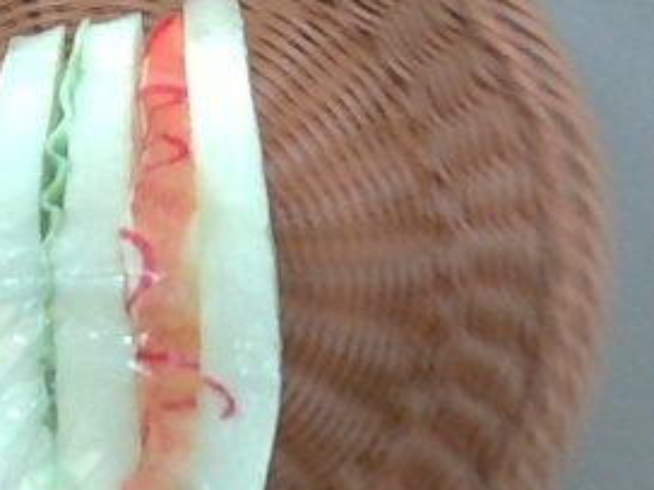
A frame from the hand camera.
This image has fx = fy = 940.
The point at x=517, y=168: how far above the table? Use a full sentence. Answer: Measured up from the table, the point at x=517, y=168 is at 4.6 cm.
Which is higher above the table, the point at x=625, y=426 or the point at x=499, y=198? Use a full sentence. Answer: Of the point at x=625, y=426 and the point at x=499, y=198, the point at x=499, y=198 is higher.
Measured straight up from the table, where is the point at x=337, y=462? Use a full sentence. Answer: Relative to the table, the height of the point at x=337, y=462 is 1.6 cm.
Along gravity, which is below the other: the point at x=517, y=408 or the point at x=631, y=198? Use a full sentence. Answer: The one that's lower is the point at x=631, y=198.
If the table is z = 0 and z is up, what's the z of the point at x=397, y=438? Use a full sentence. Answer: The point at x=397, y=438 is 2.0 cm above the table.
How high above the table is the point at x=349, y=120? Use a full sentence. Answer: The point at x=349, y=120 is 1.6 cm above the table.
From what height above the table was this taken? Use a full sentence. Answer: The lens's height over the table is 32.4 cm.
